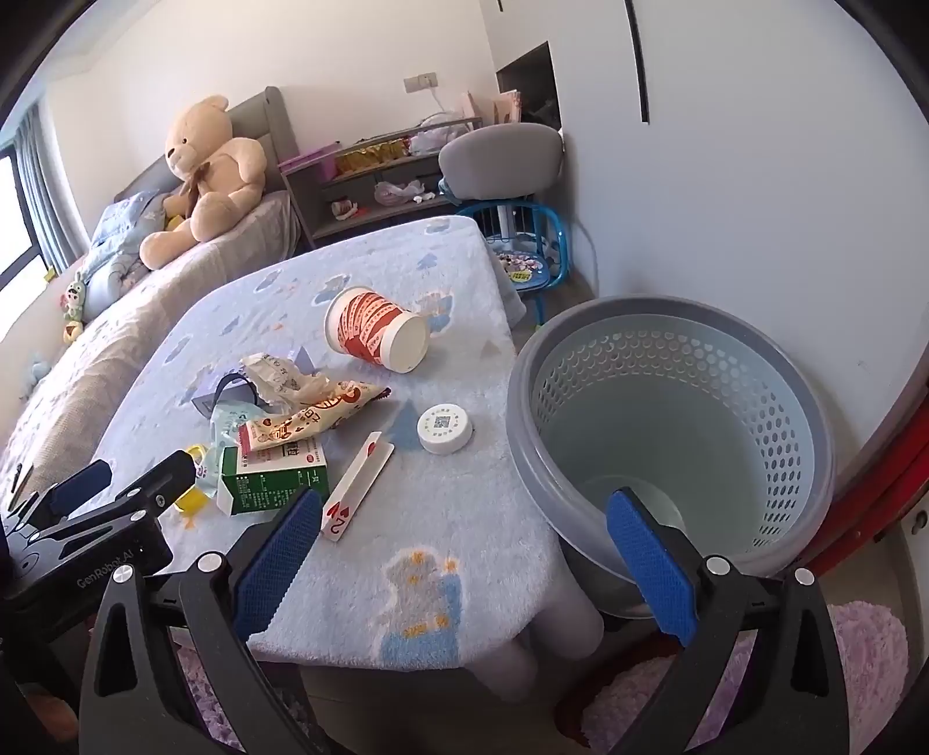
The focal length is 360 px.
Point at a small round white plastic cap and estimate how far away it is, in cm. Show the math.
Pixel: (443, 428)
Opposite edges: (421, 443), (467, 414)
Size in pixels = sqrt((467 - 421)^2 + (443 - 414)^2) = 54 px
True size ≈ 3.8 cm
Distance from the camera = focal length * true size / size in pixels = 360 * 3.8 / 54 = 25.3 cm
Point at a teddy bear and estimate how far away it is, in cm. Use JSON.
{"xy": [220, 166], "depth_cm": 112.7}
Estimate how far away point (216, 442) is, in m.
0.246
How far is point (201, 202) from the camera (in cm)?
89.5
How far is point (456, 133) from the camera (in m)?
1.336
